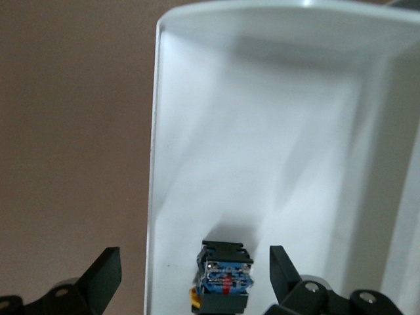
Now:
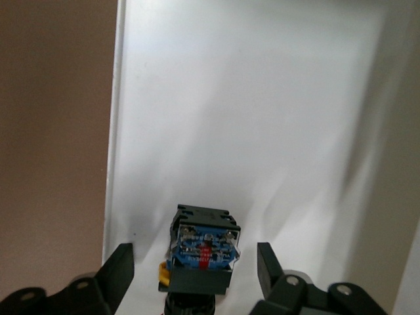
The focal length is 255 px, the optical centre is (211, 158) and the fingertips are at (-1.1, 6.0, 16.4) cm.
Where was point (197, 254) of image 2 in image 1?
[220, 283]
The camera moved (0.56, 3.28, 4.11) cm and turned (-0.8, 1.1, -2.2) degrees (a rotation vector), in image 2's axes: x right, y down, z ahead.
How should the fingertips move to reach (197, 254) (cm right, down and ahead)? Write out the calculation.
Same point in image 1: (220, 283)
Lens distortion: small
Corrected for the turn = (220, 283) rotated by (0.8, -1.1, 2.2) degrees = (210, 279)
Shift in y = 279 - 254 = 25 px
Pixels from centre = 279 - 158 = 121 px
Depth = (focal length · move down - pixels from centre · move ahead) / shift = (255 · 3.28 - 121 · 4.11) / 25 = (836.4 - 497.31) / 25 = 339.09 / 25 = 13.6 cm
Right of the camera = (x - centre x) · depth / focal length = (197 - 211) · 13.6 / 255 = -0.7 cm
Down from the camera = (y - centre y) · depth / focal length = (254 - 158) · 13.6 / 255 = 5.1 cm
Offset = (right, down, depth) - fingertips = (-0.7, 5.1, 13.6) - (-1.1, 6.0, 16.4) = (0.4, -0.9, -2.8) cm
Between the fingers? maybe
